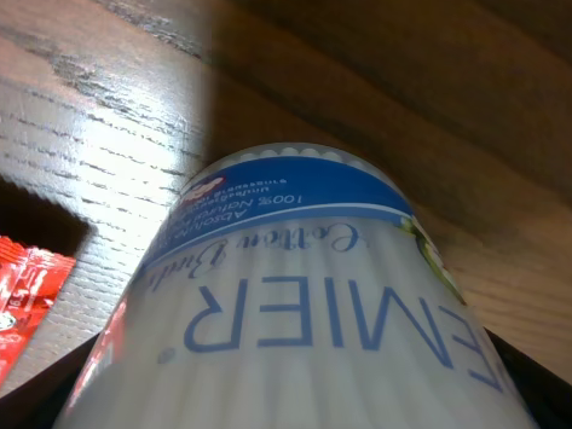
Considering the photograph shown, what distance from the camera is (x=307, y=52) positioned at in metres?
0.09

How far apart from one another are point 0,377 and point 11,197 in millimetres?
67

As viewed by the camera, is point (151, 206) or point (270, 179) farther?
point (151, 206)

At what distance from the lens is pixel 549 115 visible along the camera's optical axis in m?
0.09

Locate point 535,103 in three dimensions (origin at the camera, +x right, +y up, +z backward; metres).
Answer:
(0.058, 0.026, -0.091)

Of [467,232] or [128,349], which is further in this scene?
[467,232]

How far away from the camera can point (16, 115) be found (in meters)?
0.09

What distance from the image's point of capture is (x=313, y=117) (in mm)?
93

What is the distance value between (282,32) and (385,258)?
5.2cm

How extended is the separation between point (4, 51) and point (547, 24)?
0.12m

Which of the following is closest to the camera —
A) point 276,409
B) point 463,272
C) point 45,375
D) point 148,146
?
point 276,409

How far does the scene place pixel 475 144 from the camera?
9.7 centimetres

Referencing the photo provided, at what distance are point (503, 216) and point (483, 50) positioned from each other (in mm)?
46

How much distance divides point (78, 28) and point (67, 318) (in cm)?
9.1

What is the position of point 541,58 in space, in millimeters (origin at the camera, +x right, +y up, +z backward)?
(57, 35, -86)

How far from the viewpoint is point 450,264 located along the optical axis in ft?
0.38

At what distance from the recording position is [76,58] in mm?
86

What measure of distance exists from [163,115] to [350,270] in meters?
0.06

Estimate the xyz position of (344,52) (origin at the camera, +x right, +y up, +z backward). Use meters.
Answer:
(0.013, 0.036, -0.085)

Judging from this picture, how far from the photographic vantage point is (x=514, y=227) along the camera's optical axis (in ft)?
0.36

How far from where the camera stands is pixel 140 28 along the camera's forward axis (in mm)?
83

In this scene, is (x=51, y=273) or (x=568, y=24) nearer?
(x=568, y=24)

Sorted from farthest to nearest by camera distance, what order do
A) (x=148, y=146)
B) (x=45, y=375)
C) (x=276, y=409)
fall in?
(x=148, y=146) → (x=45, y=375) → (x=276, y=409)
